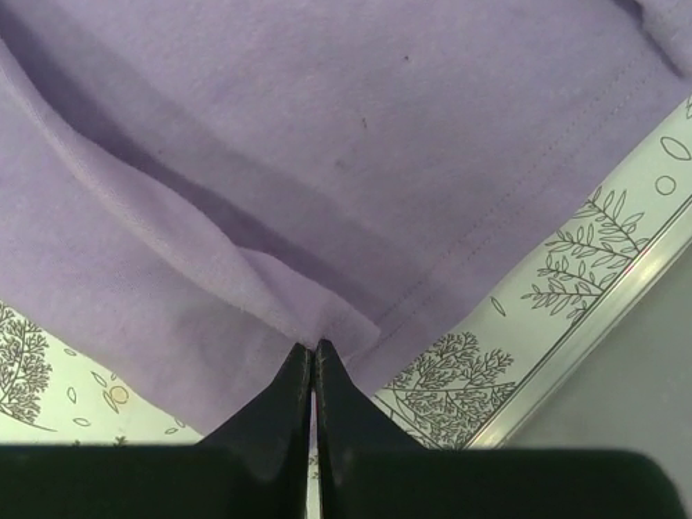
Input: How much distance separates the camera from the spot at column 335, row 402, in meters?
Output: about 0.097 m
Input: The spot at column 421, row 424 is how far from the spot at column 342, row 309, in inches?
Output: about 2.5 in
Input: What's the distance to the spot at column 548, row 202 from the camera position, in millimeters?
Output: about 179 mm
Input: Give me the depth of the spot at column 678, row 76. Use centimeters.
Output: about 16.9 cm
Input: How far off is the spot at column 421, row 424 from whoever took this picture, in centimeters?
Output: about 20.3 cm
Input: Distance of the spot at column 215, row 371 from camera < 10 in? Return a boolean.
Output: true
